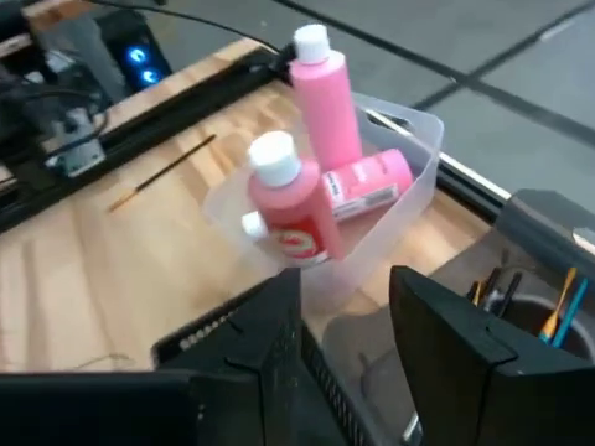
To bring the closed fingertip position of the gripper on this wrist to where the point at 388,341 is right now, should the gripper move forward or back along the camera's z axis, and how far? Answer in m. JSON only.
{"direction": "forward", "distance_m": 0.211}

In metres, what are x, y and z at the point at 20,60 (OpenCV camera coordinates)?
(-0.258, -0.152, 0.386)

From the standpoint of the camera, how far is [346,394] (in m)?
0.252

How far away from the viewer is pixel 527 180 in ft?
4.803

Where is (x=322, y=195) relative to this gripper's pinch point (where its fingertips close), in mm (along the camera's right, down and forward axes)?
(2, -37, 158)

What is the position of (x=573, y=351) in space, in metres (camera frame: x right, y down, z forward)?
(0.189, 0.088, 0.267)

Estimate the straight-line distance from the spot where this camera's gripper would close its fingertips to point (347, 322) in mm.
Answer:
242

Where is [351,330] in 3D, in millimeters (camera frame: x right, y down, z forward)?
(45, 89, 334)

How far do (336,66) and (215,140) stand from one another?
0.273 m

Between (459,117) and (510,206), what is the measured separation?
5.482 feet

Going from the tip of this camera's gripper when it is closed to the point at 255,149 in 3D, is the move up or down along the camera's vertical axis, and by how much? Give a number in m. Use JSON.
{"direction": "up", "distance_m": 0.063}

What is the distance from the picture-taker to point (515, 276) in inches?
12.20

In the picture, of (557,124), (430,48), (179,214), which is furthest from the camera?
(430,48)

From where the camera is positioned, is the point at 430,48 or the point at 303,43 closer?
the point at 303,43

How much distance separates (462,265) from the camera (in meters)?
0.335

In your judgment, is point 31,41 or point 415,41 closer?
point 31,41

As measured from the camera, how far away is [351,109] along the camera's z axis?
0.369m

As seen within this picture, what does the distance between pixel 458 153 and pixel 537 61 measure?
75.4 centimetres

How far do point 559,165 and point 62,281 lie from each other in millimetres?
1631

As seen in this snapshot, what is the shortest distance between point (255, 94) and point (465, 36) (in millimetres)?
2052

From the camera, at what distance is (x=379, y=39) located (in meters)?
2.425

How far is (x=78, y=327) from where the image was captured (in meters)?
0.414

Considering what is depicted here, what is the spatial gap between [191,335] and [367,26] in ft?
8.735

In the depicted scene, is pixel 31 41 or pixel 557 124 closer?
pixel 31 41

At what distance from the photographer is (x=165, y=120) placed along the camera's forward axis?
61.0 cm

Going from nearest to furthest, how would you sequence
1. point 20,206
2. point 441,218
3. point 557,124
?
1. point 441,218
2. point 20,206
3. point 557,124

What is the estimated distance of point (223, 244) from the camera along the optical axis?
1.431 ft
